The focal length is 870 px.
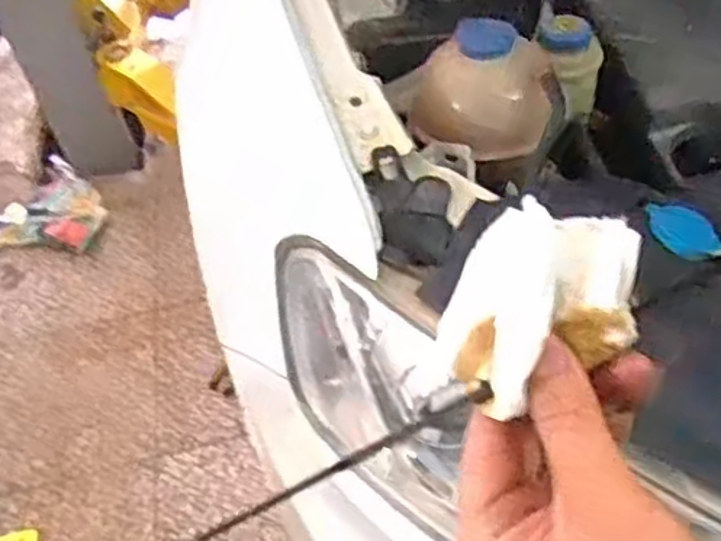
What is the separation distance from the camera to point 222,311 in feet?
3.051

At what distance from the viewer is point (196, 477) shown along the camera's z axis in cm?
173.0

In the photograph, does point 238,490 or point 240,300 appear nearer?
point 240,300

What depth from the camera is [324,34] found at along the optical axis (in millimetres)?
878

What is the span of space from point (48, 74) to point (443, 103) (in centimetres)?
172.8

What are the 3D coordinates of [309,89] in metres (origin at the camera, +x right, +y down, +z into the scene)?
(-0.046, -0.171, 0.817)

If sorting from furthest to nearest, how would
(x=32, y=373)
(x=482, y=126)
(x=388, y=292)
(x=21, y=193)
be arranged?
1. (x=21, y=193)
2. (x=32, y=373)
3. (x=482, y=126)
4. (x=388, y=292)

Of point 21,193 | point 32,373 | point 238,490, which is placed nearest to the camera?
point 238,490

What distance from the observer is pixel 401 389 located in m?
0.701

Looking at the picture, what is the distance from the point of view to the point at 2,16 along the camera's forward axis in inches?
85.62

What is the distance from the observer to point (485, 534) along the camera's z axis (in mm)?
281

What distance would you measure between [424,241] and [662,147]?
1.191 ft

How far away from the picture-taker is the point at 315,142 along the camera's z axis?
2.608 feet

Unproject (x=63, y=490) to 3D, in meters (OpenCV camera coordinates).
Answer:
(-0.558, 0.415, 1.755)

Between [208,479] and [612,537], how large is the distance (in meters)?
1.541

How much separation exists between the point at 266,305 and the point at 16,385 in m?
1.273

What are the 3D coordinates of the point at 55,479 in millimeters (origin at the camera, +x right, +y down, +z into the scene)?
(-580, 398, 1779)

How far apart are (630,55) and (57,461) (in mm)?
1382

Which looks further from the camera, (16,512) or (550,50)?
(16,512)

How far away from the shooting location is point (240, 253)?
89.2 centimetres

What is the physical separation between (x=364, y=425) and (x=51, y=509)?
1.162 m

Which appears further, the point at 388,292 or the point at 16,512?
the point at 16,512

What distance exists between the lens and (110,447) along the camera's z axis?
1.806 metres
